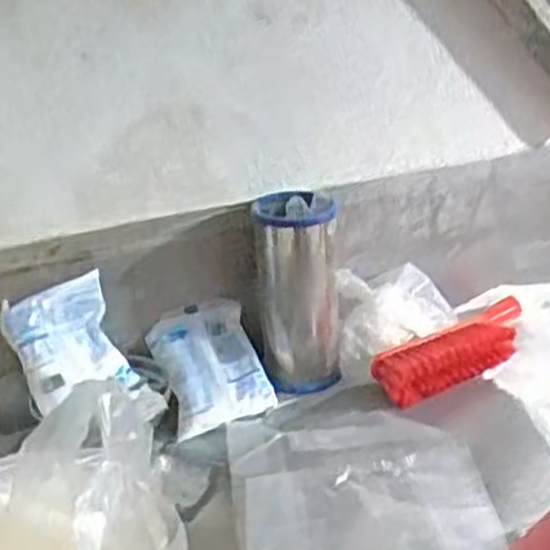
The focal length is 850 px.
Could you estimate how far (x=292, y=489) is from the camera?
0.82 metres

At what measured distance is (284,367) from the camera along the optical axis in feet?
3.52

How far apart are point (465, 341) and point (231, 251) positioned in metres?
0.31

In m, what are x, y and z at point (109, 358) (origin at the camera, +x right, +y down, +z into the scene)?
(-0.184, 0.093, 0.954)

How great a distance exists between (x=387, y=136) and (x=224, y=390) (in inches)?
18.71

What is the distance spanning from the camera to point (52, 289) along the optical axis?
36.83 inches

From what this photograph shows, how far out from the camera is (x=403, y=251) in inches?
45.94

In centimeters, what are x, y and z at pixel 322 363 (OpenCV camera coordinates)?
(6.0, 11.2, 108.1)

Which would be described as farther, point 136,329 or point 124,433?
point 136,329

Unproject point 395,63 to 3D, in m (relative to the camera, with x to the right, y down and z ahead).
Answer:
(0.165, -0.288, 1.168)

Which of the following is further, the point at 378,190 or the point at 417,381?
the point at 378,190

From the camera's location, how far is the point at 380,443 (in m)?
0.89

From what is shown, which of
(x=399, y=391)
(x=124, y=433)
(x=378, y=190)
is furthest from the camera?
(x=378, y=190)

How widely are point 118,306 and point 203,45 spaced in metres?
0.36

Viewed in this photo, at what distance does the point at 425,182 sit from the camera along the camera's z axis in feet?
3.77

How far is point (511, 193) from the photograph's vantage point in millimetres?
1216

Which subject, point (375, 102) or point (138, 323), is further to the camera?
point (375, 102)

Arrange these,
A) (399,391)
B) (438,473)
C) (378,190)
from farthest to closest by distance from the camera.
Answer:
(378,190)
(399,391)
(438,473)

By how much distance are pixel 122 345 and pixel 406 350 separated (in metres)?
0.33

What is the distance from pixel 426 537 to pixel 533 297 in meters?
0.58

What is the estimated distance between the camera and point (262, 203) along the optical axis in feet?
3.33

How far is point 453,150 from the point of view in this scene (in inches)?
49.81

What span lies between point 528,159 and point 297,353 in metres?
0.44
